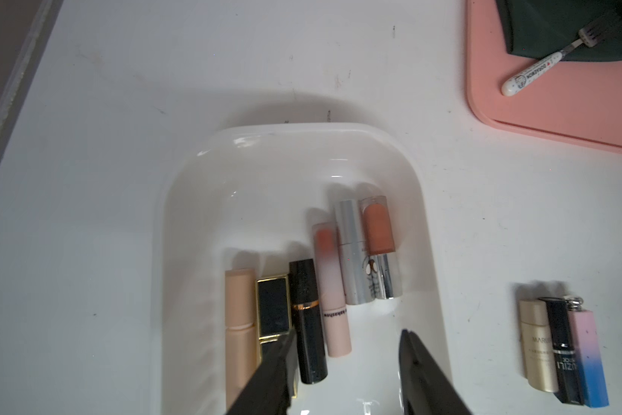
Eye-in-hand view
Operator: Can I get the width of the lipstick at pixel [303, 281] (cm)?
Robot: 2.0 cm.
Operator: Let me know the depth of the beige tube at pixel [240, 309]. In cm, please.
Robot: 17.6 cm.
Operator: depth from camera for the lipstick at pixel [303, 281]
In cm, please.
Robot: 18.6 cm.
